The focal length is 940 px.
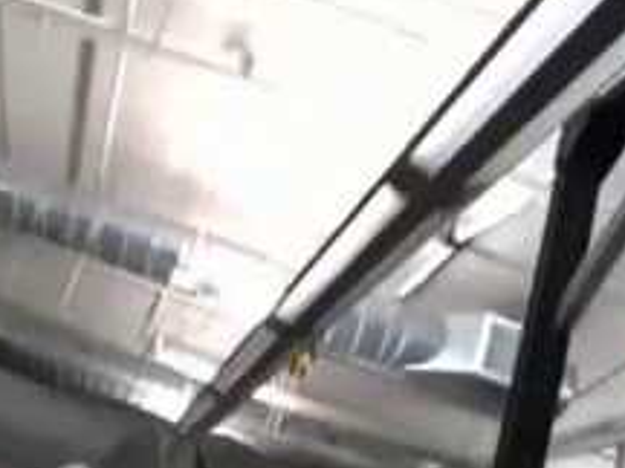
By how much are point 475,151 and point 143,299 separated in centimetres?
269.2

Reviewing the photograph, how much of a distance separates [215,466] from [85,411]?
4.58m

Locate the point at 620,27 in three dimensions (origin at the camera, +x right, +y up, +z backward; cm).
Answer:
(45.9, 31.3, -160.8)

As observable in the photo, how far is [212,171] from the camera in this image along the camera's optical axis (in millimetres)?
3750

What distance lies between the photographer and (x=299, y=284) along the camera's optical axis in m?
2.88

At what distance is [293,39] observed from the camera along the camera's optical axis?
9.876 feet

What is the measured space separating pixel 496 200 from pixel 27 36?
172.0 cm

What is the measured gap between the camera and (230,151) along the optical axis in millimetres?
3591

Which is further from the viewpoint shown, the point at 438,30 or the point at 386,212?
the point at 438,30

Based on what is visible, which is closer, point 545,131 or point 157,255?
point 545,131

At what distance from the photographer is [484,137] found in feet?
6.22

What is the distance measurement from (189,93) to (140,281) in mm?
1243

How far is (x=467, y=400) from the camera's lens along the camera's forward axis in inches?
164.04

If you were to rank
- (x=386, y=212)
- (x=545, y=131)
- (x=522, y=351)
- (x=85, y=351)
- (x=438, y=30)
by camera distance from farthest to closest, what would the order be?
(x=85, y=351) > (x=438, y=30) > (x=386, y=212) > (x=545, y=131) > (x=522, y=351)

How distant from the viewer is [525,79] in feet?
5.72

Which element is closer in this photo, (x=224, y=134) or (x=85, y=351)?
(x=224, y=134)

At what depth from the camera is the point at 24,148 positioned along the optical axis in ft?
12.90

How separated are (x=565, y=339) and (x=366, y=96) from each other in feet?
7.43

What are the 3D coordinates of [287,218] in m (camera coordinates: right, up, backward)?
(-0.113, 0.062, -3.877)

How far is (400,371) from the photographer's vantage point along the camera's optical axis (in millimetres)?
4029

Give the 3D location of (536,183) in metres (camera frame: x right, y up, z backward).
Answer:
(0.684, 0.151, -3.205)

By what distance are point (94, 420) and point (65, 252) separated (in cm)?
84.8

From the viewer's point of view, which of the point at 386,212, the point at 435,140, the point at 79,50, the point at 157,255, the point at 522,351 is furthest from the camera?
the point at 157,255
